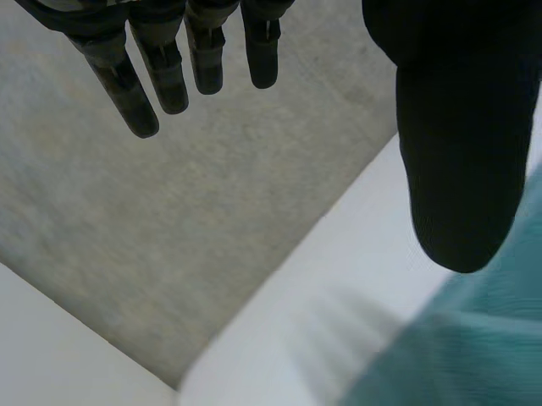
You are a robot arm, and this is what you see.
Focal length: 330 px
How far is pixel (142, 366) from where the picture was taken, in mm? Looks like 536 mm.
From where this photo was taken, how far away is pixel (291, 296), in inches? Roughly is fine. Somewhere near 18 in.
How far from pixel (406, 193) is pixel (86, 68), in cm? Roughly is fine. Estimated: 50 cm.
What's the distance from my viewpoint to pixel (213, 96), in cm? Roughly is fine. Around 55 cm.
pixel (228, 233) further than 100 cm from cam Nope.
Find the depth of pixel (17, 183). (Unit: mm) The depth is 495 mm.
